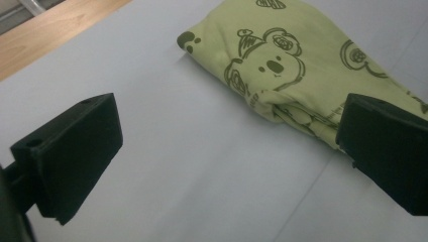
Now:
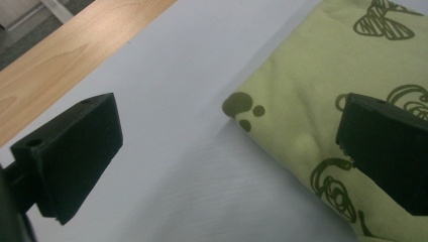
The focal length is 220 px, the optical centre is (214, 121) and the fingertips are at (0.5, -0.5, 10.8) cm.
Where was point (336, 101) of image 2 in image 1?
[237, 32]
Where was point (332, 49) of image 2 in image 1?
[241, 11]
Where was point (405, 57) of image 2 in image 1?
[279, 16]
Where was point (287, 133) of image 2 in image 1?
[212, 50]
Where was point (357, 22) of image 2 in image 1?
[258, 0]
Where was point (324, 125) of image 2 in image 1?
[231, 44]
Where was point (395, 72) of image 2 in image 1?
[272, 22]
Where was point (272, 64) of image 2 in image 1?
[207, 18]
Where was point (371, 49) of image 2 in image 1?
[263, 12]
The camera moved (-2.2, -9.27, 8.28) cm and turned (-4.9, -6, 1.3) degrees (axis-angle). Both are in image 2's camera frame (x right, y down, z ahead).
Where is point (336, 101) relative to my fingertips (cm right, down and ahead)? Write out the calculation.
In image 1: (237, 32)
Lens distortion: small
Without the rotation = (237, 32) rotated by (4.9, 6, -1.3) degrees = (260, 7)
Parallax in y = 7 - 101 = -94 px
Pixels from centre = 7 - 121 = -114 px
Depth = (focal length × move down - pixels from centre × move ahead) / parallax = (220 × (-9.27) - (-114) × 8.28) / (-94) = (-2039.4 - (-943.92)) / (-94) = -1095.48 / (-94) = 11.7 cm
Right of the camera = (x - centre x) × depth / focal length = (336 - 214) × 11.7 / 220 = 6.5 cm
Down from the camera = (y - centre y) × depth / focal length = (101 - 121) × 11.7 / 220 = -1.1 cm
From the fingertips = (right, down, depth) - fingertips = (6.5, -1.1, 11.7) - (0.5, -0.5, 10.8) = (6.0, -0.6, 0.9) cm
Between the fingers? no
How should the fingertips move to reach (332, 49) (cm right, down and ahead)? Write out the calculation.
In image 1: (241, 11)
Lens distortion: small
Without the rotation = (241, 11) rotated by (4.9, 6, -1.3) degrees = (264, -17)
Parallax in x = 264 - 332 = -68 px
Pixels from centre = 264 - 214 = 50 px
Depth = (focal length × move right - pixels from centre × move ahead) / parallax = (220 × (-2.2) - 50 × 8.28) / (-68) = (-484 - 414) / (-68) = -898 / (-68) = 13.2 cm
Right of the camera = (x - centre x) × depth / focal length = (332 - 214) × 13.2 / 220 = 7.1 cm
Down from the camera = (y - centre y) × depth / focal length = (49 - 121) × 13.2 / 220 = -4.3 cm
From the fingertips = (right, down, depth) - fingertips = (7.1, -4.3, 13.2) - (0.5, -0.5, 10.8) = (6.6, -3.8, 2.4) cm
Between the fingers? no
